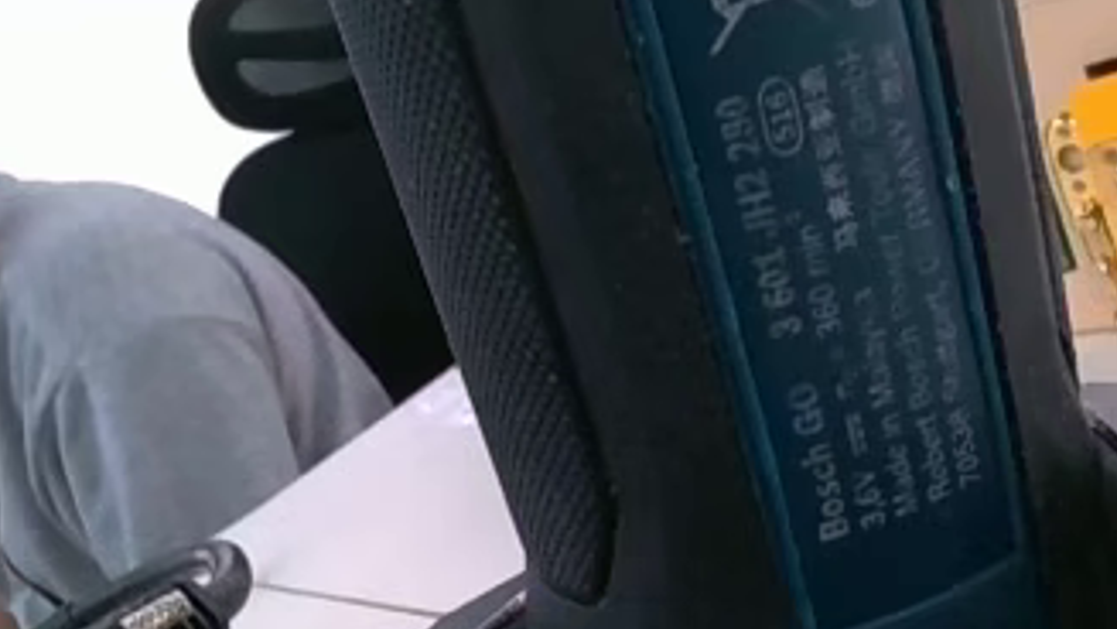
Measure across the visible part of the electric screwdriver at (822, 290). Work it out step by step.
Real size ≈ 3.1 cm
Endpoints: (475, 402), (1051, 217)
Apparent size = sqrt((1051 - 475)^2 + (402 - 217)^2) = 605 px
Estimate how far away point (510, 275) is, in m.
0.06
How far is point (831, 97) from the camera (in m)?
0.06
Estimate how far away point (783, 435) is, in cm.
6.3
